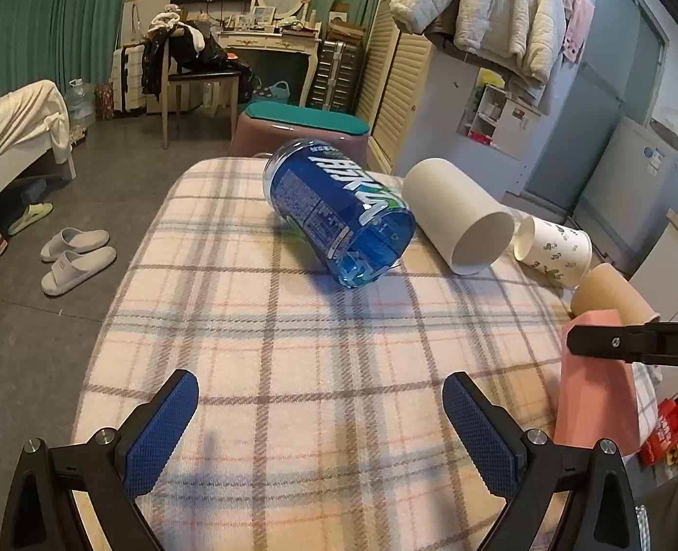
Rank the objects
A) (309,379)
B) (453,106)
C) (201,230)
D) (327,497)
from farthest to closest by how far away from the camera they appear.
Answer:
(453,106) > (201,230) > (309,379) > (327,497)

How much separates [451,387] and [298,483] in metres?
0.080

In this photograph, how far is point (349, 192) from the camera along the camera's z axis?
0.173 meters

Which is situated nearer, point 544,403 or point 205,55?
point 544,403

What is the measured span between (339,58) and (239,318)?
222.3 cm

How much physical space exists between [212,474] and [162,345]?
76mm

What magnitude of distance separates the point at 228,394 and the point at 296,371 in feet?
0.127

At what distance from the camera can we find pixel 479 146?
1.141 meters

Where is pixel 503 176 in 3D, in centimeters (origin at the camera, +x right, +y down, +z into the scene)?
(81.2, -49.2, 125.4)

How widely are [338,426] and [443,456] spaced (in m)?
0.061

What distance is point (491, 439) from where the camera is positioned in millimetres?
70

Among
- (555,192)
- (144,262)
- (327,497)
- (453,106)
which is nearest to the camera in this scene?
(327,497)

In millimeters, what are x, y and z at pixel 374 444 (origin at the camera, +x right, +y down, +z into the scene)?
(19, 84, 132)

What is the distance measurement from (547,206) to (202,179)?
1.820 meters

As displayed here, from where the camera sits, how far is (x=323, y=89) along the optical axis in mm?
1911

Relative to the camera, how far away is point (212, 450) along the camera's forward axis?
111mm

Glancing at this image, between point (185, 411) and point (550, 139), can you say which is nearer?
point (185, 411)

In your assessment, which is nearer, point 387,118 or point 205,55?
point 205,55

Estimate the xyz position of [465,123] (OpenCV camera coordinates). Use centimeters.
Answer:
(55.1, -65.6, 109.0)

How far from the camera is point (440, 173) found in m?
0.249

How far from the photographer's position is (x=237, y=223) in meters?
0.230

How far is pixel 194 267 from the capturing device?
18.6 cm

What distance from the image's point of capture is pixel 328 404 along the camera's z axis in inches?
5.61
